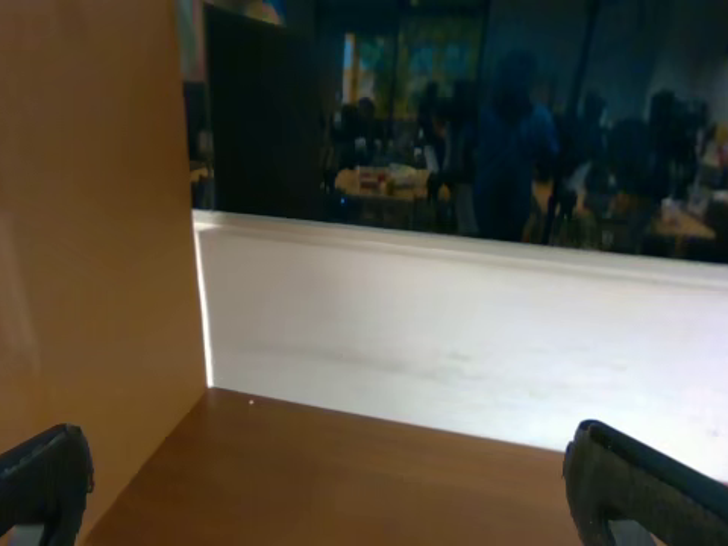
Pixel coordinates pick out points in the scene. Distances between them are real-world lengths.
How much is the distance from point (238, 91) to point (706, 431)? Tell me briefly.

Approximately 106.3 centimetres.

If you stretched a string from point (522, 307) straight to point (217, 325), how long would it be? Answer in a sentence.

They're about 60.2 centimetres apart.

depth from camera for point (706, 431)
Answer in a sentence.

Its depth is about 89.8 centimetres.

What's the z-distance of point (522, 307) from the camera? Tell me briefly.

About 88.2 centimetres.

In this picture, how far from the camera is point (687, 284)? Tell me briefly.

Somewhere near 81.9 centimetres.

